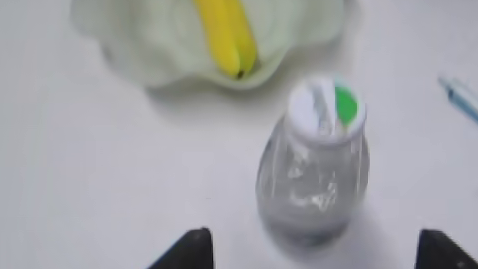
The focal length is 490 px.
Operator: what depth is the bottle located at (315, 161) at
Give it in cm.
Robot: 20.1 cm
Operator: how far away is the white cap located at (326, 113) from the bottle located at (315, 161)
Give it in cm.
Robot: 2.5 cm
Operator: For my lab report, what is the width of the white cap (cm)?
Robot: 3.0 cm
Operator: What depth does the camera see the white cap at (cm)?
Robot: 18.5 cm
